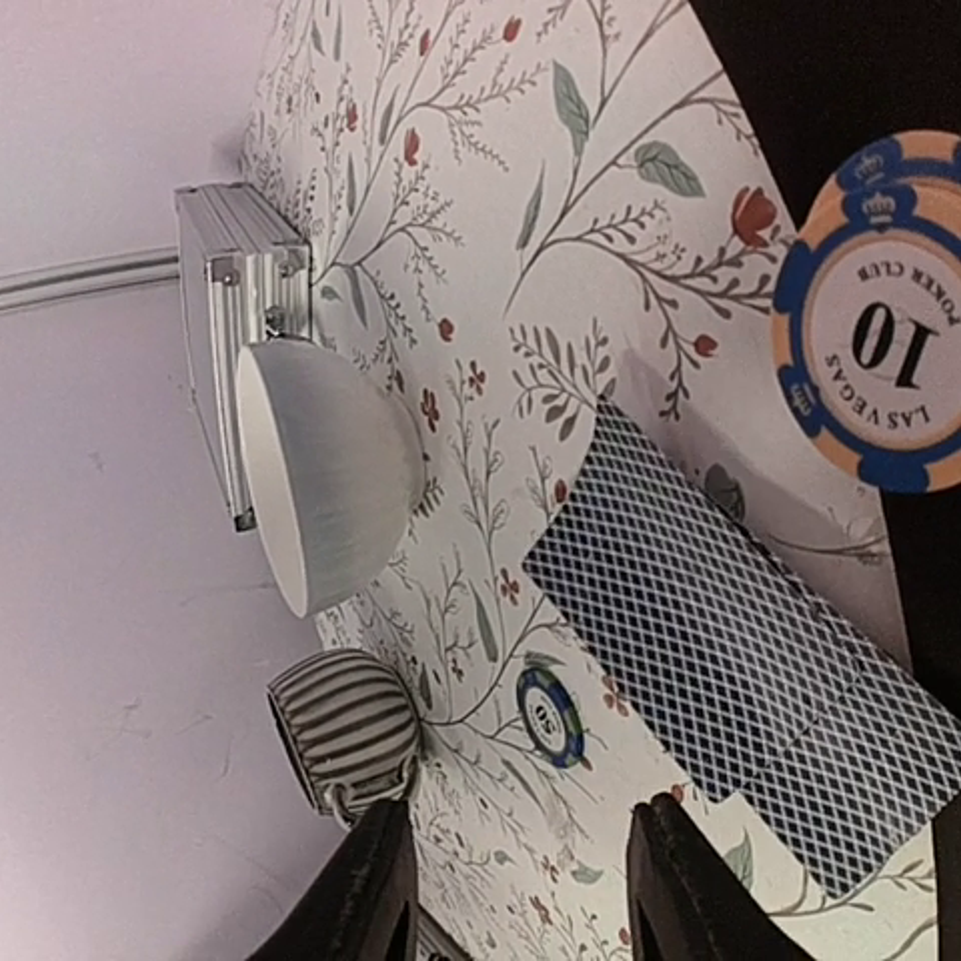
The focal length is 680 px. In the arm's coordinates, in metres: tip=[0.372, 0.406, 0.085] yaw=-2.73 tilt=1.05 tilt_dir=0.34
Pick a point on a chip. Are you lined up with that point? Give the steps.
Chip: pixel (905, 329)
Going straight down, the gripper lands at: (799, 678)
Error right in the image ≈ 0.017 m
Error up in the image ≈ 0.072 m
Image right, in the arm's axes = (cos(yaw), sin(yaw)) = (cos(-2.73), sin(-2.73)) = (-0.916, -0.400)
Image up, in the arm's axes = (-sin(yaw), cos(yaw)) = (0.400, -0.916)
Move = error right · image right + error up · image up = 0.017 · (-0.916, -0.400) + 0.072 · (0.400, -0.916) = (0.013, -0.073) m
Target = tip + move = (0.372, 0.406) + (0.013, -0.073) = (0.385, 0.333) m
Distance to move = √(0.013² + (-0.073)²) = 0.074 m
Lined up (within 0.02 m)? 0.074 ≥ 0.02, so no
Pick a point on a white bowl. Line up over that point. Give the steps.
White bowl: pixel (333, 459)
Going straight down, the gripper lands at: (799, 678)
Error right in the image ≈ -0.172 m
Error up in the image ≈ 0.002 m
Image right, in the arm's axes = (cos(yaw), sin(yaw)) = (cos(-2.73), sin(-2.73)) = (-0.916, -0.400)
Image up, in the arm's axes = (-sin(yaw), cos(yaw)) = (0.400, -0.916)
Move = error right · image right + error up · image up = -0.172 · (-0.916, -0.400) + 0.002 · (0.400, -0.916) = (0.158, 0.067) m
Target = tip + move = (0.372, 0.406) + (0.158, 0.067) = (0.530, 0.473) m
Distance to move = √(0.158² + 0.067²) = 0.172 m
Lined up before moving (within 0.02 m)? 0.172 ≥ 0.02, so no
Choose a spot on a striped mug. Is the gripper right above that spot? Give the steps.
Striped mug: pixel (341, 705)
Going straight down, the gripper lands at: (799, 678)
Error right in the image ≈ -0.238 m
Error up in the image ≈ -0.163 m
Image right, in the arm's axes = (cos(yaw), sin(yaw)) = (cos(-2.73), sin(-2.73)) = (-0.916, -0.400)
Image up, in the arm's axes = (-sin(yaw), cos(yaw)) = (0.400, -0.916)
Move = error right · image right + error up · image up = -0.238 · (-0.916, -0.400) + (-0.163) · (0.400, -0.916) = (0.153, 0.245) m
Target = tip + move = (0.372, 0.406) + (0.153, 0.245) = (0.525, 0.651) m
Distance to move = √(0.153² + 0.245²) = 0.289 m
Lined up (within 0.02 m)? 0.289 ≥ 0.02, so no
